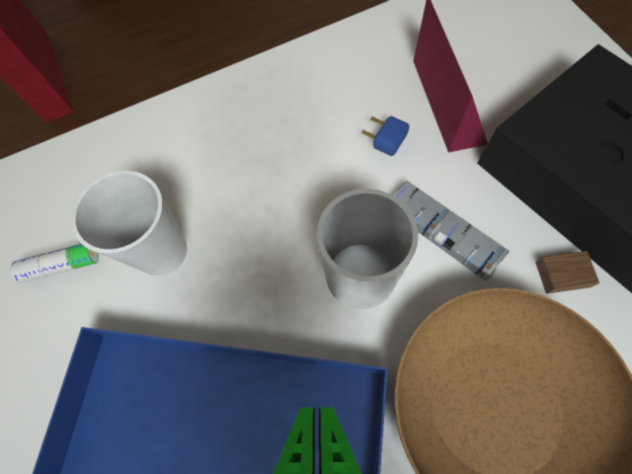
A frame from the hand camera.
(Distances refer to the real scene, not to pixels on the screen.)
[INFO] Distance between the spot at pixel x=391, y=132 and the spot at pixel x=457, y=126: 62 mm
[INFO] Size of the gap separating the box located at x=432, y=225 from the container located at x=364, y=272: 34 mm
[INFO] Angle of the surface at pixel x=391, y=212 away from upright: 2°
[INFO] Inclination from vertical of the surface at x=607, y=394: 34°
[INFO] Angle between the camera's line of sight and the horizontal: 68°
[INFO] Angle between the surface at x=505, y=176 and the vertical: 0°
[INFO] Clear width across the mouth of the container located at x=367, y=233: 62 mm
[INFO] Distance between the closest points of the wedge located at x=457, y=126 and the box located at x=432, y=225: 59 mm
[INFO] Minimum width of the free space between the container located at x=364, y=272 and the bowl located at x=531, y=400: 33 mm
